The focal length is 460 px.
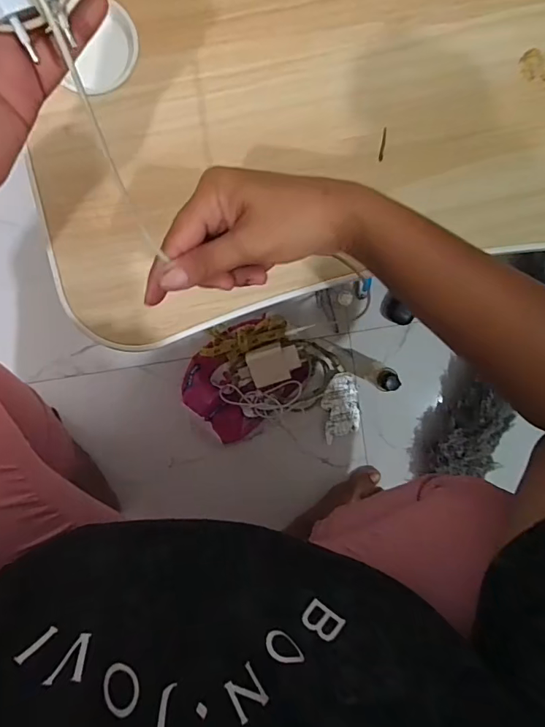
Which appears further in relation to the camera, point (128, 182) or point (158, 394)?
point (158, 394)

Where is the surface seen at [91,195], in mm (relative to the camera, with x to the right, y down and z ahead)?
(-151, -140, 383)

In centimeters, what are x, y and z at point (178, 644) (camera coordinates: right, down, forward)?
(-5.0, 15.1, 24.7)

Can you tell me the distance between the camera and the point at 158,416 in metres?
0.656

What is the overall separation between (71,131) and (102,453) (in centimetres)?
44.0

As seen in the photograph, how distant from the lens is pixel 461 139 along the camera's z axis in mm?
386

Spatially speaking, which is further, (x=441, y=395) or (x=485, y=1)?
(x=441, y=395)

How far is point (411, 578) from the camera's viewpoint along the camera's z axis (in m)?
0.313

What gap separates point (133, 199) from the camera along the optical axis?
15.11 inches

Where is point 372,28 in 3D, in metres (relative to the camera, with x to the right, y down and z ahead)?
(0.081, -0.271, 0.372)

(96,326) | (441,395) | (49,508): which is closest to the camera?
(49,508)

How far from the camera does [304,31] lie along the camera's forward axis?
1.225 ft

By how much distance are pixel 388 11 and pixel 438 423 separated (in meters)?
0.472

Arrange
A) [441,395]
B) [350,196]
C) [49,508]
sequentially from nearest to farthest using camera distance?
[350,196], [49,508], [441,395]

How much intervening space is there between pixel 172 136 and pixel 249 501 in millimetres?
485

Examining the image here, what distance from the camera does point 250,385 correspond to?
0.641m

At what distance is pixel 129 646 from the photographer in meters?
0.234

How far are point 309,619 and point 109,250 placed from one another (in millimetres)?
316

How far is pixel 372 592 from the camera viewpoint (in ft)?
0.905

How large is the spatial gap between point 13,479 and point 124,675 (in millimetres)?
171

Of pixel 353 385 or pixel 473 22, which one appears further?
pixel 353 385

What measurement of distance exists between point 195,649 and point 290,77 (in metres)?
0.413

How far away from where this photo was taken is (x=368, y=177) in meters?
0.386
